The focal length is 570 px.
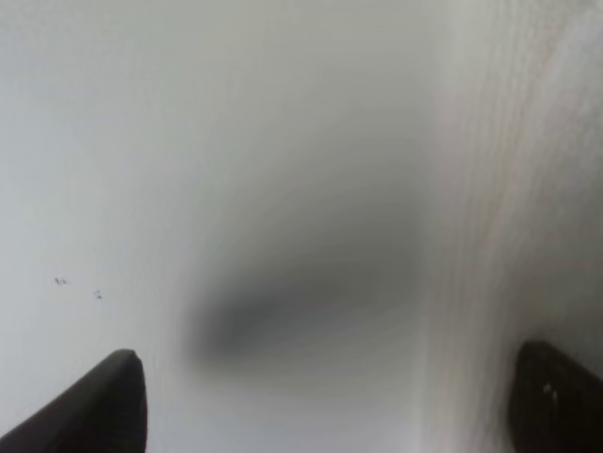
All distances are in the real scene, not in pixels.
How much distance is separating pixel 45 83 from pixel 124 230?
0.120ft

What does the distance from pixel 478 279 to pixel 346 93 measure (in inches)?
1.97

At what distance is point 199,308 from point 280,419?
3.5 centimetres

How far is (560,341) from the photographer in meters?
0.122

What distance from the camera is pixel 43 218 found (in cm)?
13.5

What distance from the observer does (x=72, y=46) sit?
0.412 ft

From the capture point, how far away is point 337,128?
0.127 meters

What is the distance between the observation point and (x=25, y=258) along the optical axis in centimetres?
13.7

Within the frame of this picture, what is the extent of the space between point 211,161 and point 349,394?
0.066 meters

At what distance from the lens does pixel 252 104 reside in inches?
5.01

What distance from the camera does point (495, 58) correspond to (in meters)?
0.119

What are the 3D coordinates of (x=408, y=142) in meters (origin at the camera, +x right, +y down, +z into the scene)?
(0.024, -0.018, 0.127)

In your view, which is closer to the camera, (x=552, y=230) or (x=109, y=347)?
(x=552, y=230)

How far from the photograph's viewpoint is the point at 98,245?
13.6 cm

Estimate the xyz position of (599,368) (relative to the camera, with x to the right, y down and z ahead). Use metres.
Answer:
(0.063, 0.030, 0.122)

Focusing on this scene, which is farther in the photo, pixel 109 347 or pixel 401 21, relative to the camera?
pixel 109 347

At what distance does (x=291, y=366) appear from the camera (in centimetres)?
14.1

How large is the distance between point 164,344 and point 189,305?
0.48 inches

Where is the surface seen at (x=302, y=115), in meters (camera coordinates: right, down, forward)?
(0.001, -0.024, 0.127)

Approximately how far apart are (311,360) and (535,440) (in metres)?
0.055
